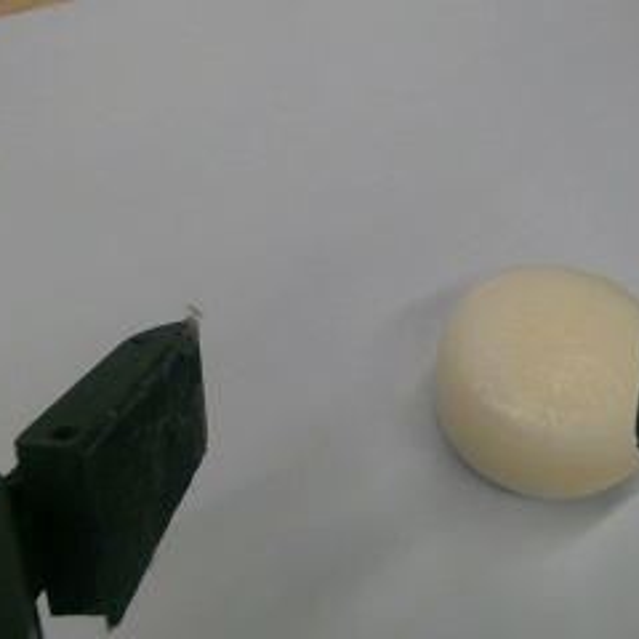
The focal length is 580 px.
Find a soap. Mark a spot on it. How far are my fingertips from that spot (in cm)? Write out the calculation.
Where the fingertips would meet: at (411, 358), depth ≈ 11.4 cm
Soap: at (544, 339), depth ≈ 15.5 cm
Ahead = object depth − fingertip depth = 15.5 − 11.4 = 4.1 cm
Right of the fingertips ≈ 3.9 cm
Down from the fingertips ≈ -0.2 cm
Total distance = √(ahead² + right² + down²) = √(4.1² + 3.9² + (-0.2)²) = 5.7 cm
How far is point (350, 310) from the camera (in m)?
0.20
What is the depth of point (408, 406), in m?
0.18
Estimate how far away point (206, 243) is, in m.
0.22
